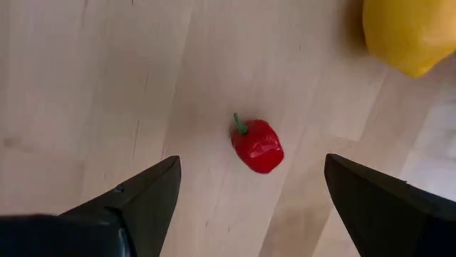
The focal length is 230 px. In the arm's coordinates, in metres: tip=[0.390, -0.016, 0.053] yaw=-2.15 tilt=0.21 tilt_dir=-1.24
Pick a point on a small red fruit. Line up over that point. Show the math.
Small red fruit: pixel (257, 145)
Where the gripper would land: (235, 144)
Gap right in the picture: about 0.012 m
Gap up in the picture: about 0.001 m
Picture right, in the arm's axes = (cos(yaw), sin(yaw)) = (cos(-2.15), sin(-2.15)) = (-0.547, -0.837)
Picture up, in the arm's axes = (-sin(yaw), cos(yaw)) = (0.837, -0.547)
Move = gap right * picture right + gap up * picture up = 0.012 * (-0.547, -0.837) + 0.001 * (0.837, -0.547) = (-0.006, -0.011) m
Goal = tip + move = (0.390, -0.016) + (-0.006, -0.011) = (0.384, -0.027) m
Distance to move = sqrt((-0.006)^2 + (-0.011)^2) = 0.013 m
Lined up before the move (within 0.02 m)? 0.013 < 0.02, so yes
